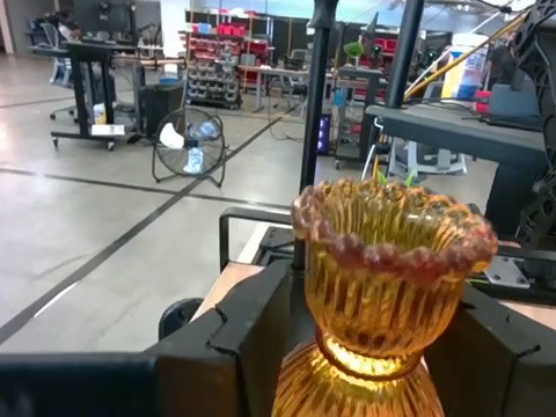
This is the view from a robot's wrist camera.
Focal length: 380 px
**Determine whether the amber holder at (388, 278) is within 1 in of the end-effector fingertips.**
no

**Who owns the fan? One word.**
Unknown

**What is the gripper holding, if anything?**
It appears to be holding an amber ribbed glass piece with a wavy rim between its black fingers.

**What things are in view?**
An amber ribbed glass piece, black gripper fingers, a floor fan, desks, chairs, and a rack of red and grey bins are in view.

